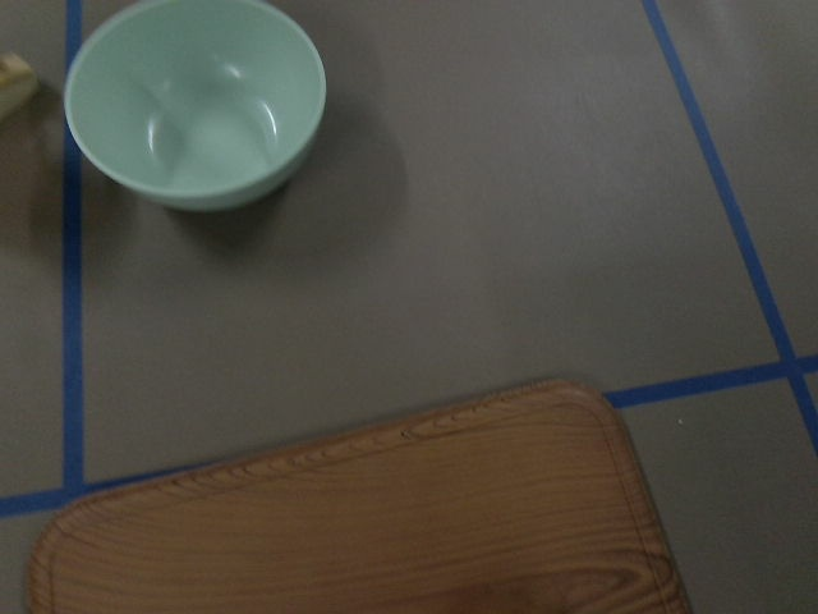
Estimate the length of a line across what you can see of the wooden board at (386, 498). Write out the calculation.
Physical size ~ 27.4 cm
Endpoints: (87, 498), (648, 498)
Size in the image = 648 - 87 = 561 px
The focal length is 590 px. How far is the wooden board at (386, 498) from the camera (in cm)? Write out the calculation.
Depth = focal length * physical size / size in the image = 590 * 27.4 / 561 = 28.8 cm
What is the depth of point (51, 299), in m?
0.310
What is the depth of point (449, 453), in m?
0.301
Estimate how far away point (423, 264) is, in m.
0.335
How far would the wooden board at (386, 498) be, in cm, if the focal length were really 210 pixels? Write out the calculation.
Depth = focal length * physical size / size in the image = 210 * 27.4 / 561 = 10.3 cm
